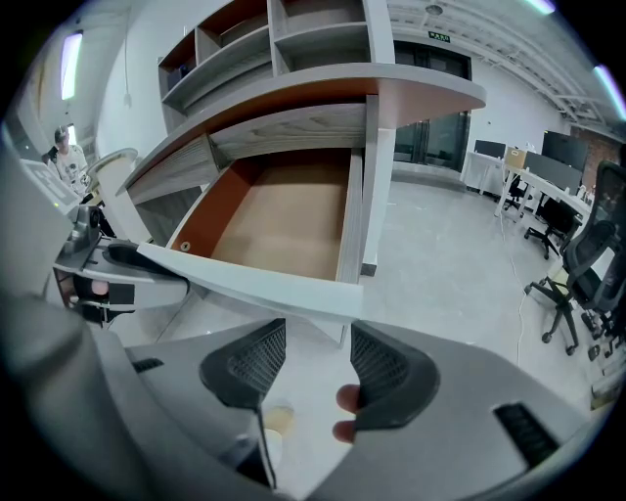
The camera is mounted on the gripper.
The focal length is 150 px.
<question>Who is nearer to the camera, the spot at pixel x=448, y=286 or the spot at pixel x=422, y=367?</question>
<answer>spot at pixel x=422, y=367</answer>
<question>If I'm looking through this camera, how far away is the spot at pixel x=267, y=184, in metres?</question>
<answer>0.228</answer>
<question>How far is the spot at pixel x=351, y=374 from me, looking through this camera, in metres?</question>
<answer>0.456</answer>
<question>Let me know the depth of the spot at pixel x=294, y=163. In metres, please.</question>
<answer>0.245</answer>
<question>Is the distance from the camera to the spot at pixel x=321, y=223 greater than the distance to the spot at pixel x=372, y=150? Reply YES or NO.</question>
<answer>YES</answer>
